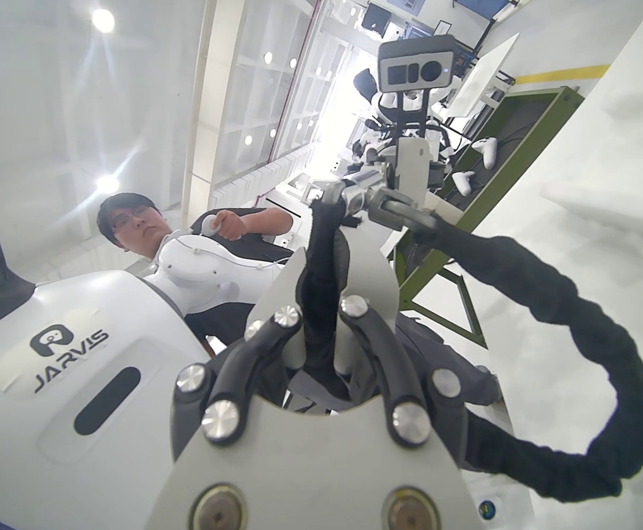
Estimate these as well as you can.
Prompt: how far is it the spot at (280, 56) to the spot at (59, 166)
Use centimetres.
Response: Straight line: 436.2 centimetres.

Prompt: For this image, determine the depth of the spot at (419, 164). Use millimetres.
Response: I'd say 187 millimetres.

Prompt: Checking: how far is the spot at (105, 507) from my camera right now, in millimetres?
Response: 207 millimetres from the camera.

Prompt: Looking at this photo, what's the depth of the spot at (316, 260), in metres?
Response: Maybe 0.111 metres.

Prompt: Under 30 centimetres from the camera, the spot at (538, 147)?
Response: no

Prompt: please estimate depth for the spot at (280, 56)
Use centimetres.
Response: The depth is 481.2 centimetres.

